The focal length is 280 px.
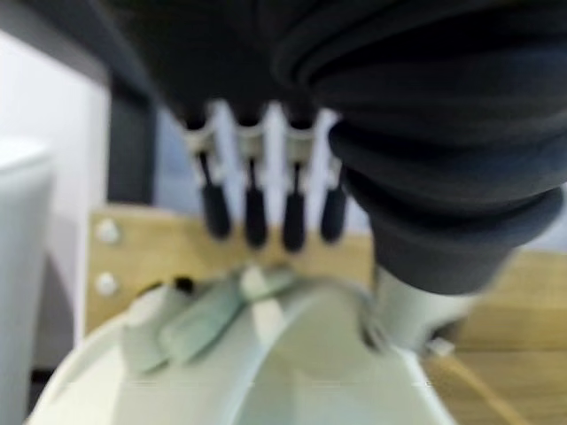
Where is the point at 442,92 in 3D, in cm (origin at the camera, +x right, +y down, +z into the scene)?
(2.7, -2.4, 4.9)

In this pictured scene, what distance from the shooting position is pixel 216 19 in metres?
0.065

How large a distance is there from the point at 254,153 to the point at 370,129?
0.254 feet

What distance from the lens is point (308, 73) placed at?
0.221 ft

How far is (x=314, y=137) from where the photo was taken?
124mm

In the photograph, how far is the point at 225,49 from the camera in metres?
0.074

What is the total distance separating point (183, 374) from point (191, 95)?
0.099 metres

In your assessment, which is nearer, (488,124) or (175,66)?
(488,124)

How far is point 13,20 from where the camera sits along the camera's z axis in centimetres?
15.3

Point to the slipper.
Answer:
(292, 353)

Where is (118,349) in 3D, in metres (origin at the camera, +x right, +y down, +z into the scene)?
(-0.080, 0.056, 0.129)

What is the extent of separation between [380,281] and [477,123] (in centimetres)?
6.7

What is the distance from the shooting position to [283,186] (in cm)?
14.6

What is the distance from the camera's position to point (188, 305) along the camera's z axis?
0.376ft

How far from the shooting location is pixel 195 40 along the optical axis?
72mm

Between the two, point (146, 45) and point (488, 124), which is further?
point (146, 45)

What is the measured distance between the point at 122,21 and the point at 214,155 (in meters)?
0.062

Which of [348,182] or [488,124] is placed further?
[348,182]
